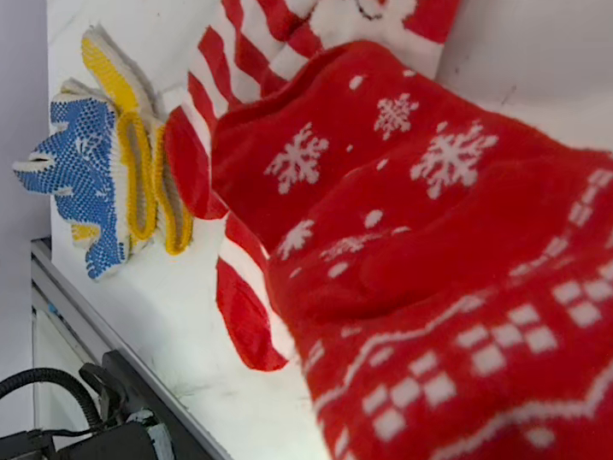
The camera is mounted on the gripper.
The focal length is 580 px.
Is the spot at (x=468, y=19) further away from the camera than the spot at (x=205, y=238)? Yes or no?
No

What's the camera's distance to the spot at (x=73, y=351)?
58.4 cm from the camera.

Estimate the distance from the camera to the spot at (x=185, y=68).
Roughly 35.9 cm from the viewpoint.

What's the distance from my viewpoint to the spot at (x=315, y=395)?
Around 9.8 cm.

farther from camera: the spot at (x=451, y=60) or the spot at (x=117, y=309)?
The more distant is the spot at (x=117, y=309).

Kindly provide the distance between the spot at (x=205, y=238) and the spot at (x=315, y=395).
They're about 27.4 cm apart.

how far apart the spot at (x=185, y=68) and the spot at (x=451, y=60)
My estimate is 20.0 cm.

